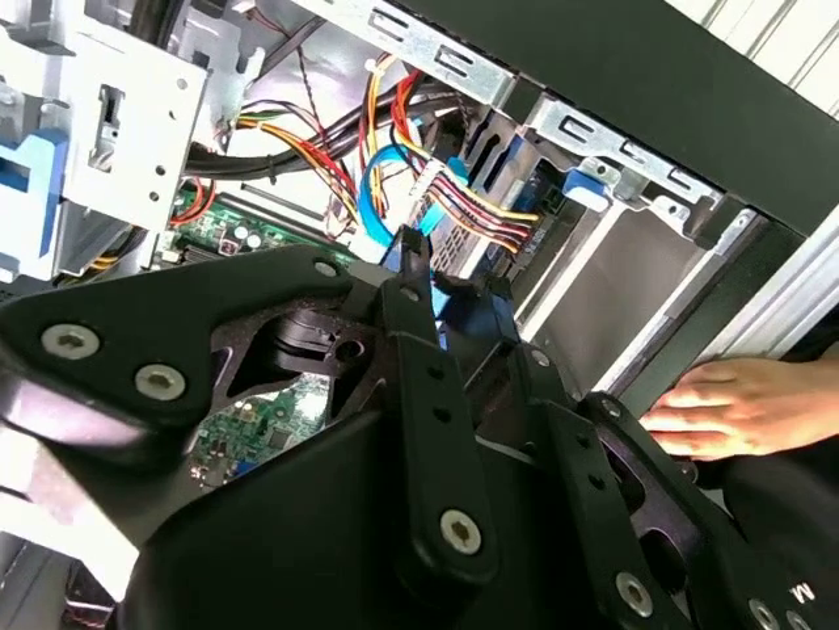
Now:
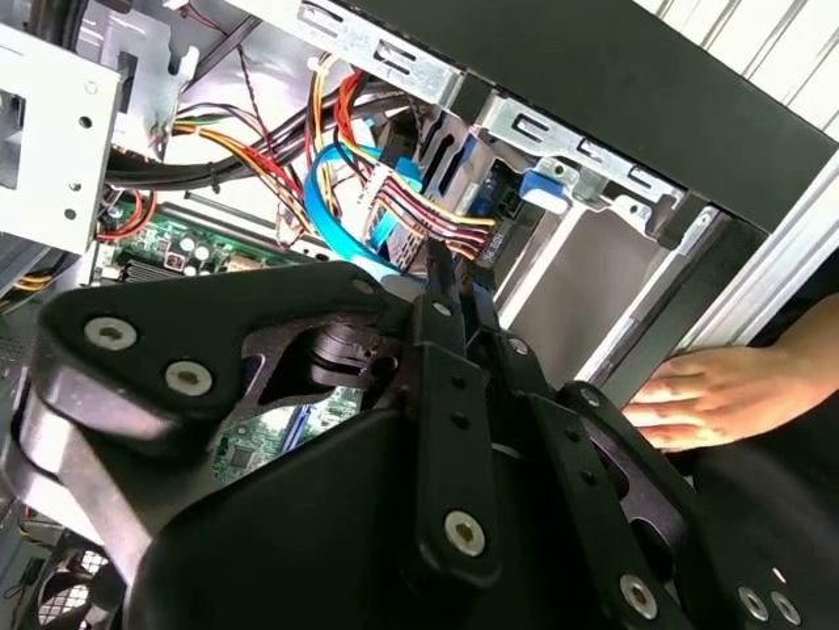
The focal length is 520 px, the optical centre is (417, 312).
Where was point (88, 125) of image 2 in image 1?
[175, 117]
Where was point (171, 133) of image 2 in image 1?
[235, 127]
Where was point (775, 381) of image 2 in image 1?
[812, 392]
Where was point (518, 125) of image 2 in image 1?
[565, 126]
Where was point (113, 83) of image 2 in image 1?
[201, 80]
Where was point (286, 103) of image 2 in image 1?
[340, 101]
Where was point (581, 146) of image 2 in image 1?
[624, 147]
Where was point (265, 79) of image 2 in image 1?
[321, 78]
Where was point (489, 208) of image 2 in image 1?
[532, 204]
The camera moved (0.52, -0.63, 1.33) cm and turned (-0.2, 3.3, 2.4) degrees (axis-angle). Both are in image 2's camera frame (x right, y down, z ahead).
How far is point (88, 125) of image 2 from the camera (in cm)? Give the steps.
Match in image 1: (175, 117)
Lens distortion: small
Corrected for the turn = (175, 117) rotated by (0.2, -3.3, -2.4) degrees = (129, 120)
Shift in x = 129 - 88 = 41 px
Pixels from centre = 129 - 417 = -288 px
Depth = (focal length × move right - pixels from centre × move ahead) / shift = (520 × 0.52 - (-288) × 1.33) / 41 = (270.4 - (-383.04)) / 41 = 653.44 / 41 = 15.9 cm
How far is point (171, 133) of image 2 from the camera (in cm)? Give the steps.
Match in image 1: (235, 127)
Lens distortion: small
Corrected for the turn = (235, 127) rotated by (0.2, -3.3, -2.4) degrees = (193, 129)
Shift in x = 193 - 171 = 22 px
Pixels from centre = 193 - 417 = -224 px
Depth = (focal length × move right - pixels from centre × move ahead) / shift = (520 × 0.52 - (-224) × 1.33) / 22 = (270.4 - (-297.92)) / 22 = 568.32 / 22 = 25.8 cm
